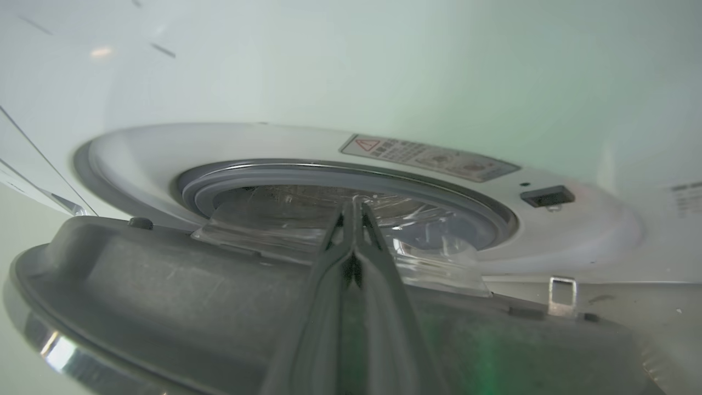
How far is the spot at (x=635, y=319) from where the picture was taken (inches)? 16.3 in
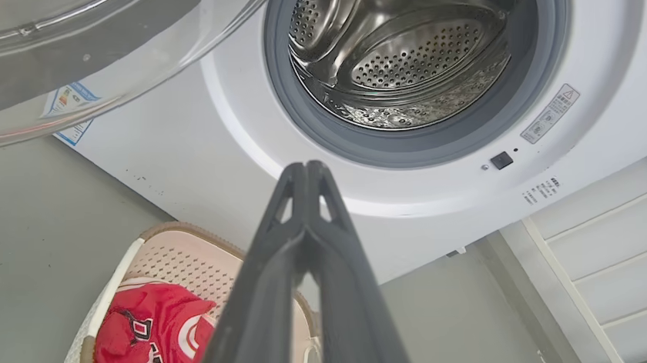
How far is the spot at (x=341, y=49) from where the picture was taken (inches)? 32.7 in
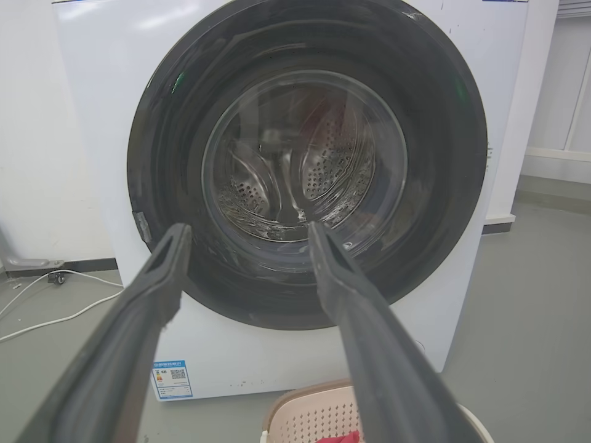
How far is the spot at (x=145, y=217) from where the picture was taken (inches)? 15.5 in
